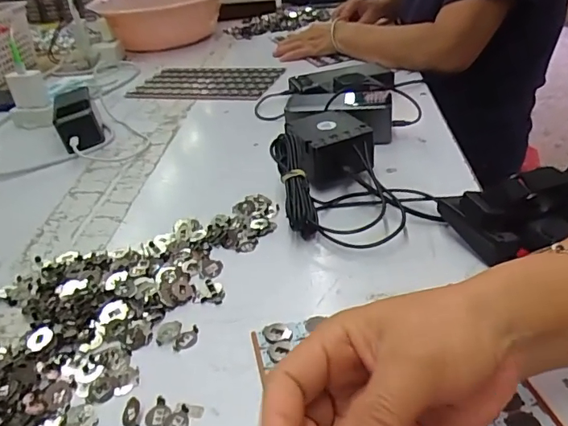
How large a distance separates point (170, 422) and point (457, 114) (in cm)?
73.9

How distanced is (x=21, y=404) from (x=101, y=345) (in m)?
0.063

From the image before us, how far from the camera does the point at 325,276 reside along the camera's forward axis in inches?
15.51

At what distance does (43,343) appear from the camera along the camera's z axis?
355mm

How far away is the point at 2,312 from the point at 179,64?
0.710 meters

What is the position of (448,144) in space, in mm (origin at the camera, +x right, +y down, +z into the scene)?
(196, -82, 568)

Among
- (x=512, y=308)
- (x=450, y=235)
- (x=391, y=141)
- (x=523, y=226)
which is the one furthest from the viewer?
(x=391, y=141)

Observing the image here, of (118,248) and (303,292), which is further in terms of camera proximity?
(118,248)

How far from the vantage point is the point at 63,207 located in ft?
1.758

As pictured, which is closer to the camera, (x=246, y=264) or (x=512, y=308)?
(x=512, y=308)

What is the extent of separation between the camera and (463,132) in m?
0.905

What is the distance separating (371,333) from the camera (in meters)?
0.219

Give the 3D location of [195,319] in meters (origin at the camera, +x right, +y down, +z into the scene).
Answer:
(-0.068, 0.082, 0.368)

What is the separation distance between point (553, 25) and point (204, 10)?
2.492 ft

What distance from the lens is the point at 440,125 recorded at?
0.605 metres

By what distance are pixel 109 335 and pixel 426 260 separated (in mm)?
257

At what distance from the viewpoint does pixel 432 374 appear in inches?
7.69

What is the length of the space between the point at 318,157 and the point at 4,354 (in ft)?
1.034

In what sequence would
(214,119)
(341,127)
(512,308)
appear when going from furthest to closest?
1. (214,119)
2. (341,127)
3. (512,308)

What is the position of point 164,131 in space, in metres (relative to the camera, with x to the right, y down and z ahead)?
(-0.175, -0.120, 0.700)

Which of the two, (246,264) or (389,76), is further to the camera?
(389,76)

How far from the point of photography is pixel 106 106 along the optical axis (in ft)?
2.593

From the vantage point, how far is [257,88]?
2.706 feet
